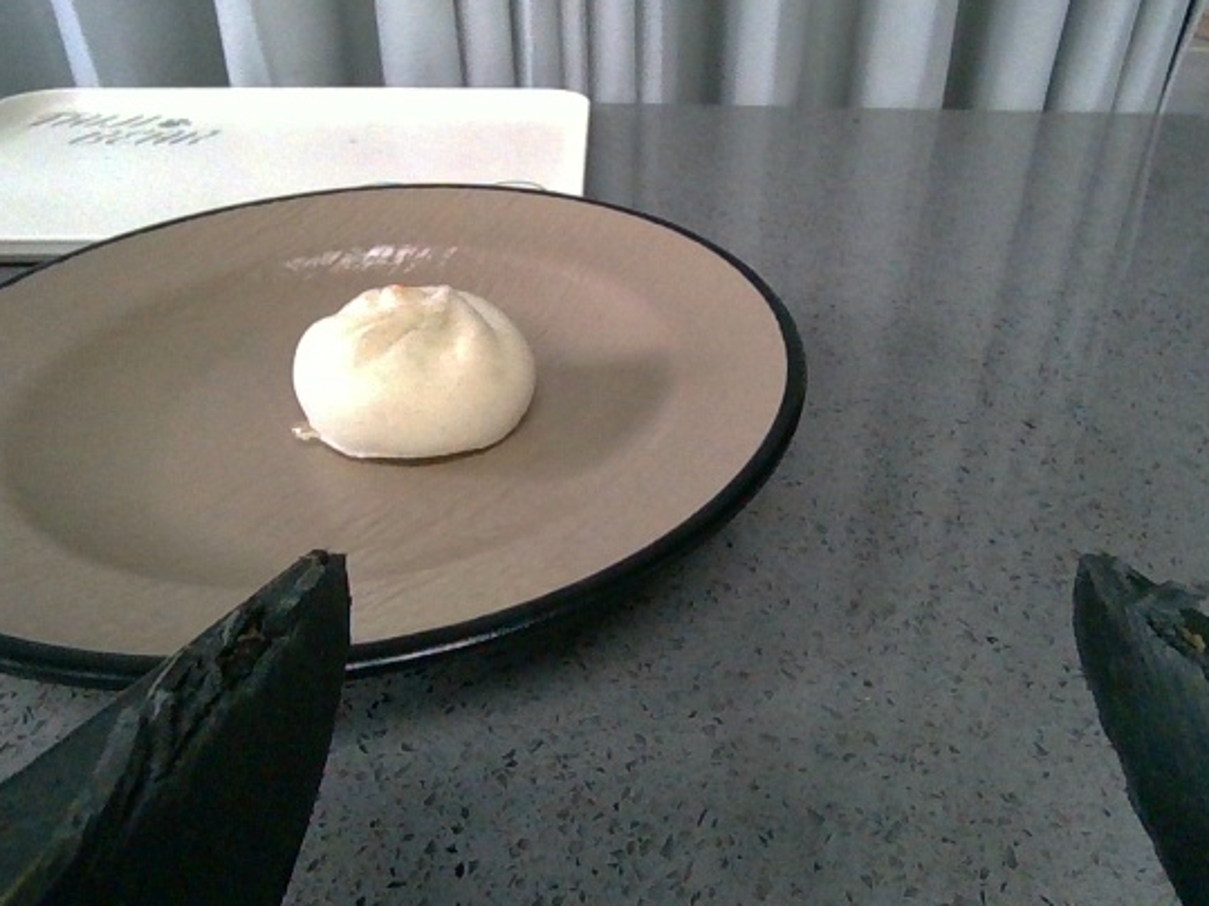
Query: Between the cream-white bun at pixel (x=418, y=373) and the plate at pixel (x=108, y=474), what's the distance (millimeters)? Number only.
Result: 84
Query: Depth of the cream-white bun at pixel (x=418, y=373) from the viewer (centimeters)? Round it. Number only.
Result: 21
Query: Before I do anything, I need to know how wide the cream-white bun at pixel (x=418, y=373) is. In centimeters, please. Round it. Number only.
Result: 4
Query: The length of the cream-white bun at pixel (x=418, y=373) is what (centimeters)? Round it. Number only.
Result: 6
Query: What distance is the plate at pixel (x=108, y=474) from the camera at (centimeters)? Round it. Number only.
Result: 22
